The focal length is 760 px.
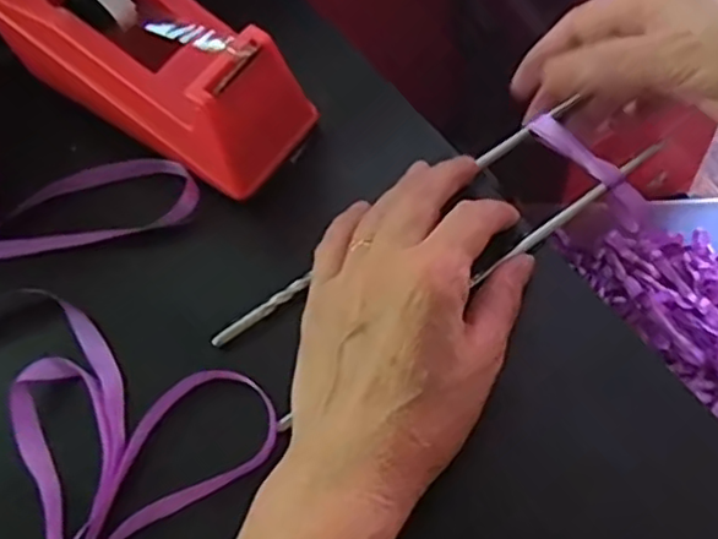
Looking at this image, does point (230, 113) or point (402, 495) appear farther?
point (230, 113)

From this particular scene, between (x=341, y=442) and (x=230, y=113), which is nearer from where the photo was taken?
(x=341, y=442)

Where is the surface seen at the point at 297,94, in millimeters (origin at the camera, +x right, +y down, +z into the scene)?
(-28, -81, 366)

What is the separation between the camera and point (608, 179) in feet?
1.17

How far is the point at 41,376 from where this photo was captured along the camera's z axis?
0.35 meters

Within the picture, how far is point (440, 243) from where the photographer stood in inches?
11.61

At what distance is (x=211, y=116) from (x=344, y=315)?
0.11 metres

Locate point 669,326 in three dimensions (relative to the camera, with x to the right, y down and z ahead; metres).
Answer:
(0.294, 0.054, 0.690)

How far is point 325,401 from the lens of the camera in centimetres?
29.0

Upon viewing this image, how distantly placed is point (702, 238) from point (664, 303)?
115mm

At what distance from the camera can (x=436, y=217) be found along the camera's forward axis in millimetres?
322

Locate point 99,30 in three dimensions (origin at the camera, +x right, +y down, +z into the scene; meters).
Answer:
(-0.115, -0.107, 0.362)

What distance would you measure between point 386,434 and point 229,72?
0.17m

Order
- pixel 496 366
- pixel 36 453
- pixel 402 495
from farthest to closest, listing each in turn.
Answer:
pixel 36 453
pixel 496 366
pixel 402 495

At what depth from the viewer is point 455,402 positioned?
0.28 m

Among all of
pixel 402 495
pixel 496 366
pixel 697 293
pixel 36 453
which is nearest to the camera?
pixel 402 495

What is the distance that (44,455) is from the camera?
339mm

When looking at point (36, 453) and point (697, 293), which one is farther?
point (697, 293)

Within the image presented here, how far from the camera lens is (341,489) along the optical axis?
0.27 meters

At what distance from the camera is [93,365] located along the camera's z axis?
351 millimetres

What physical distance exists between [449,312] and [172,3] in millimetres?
201

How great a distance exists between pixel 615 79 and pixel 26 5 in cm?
26.8

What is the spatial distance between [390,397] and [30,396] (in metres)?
0.17
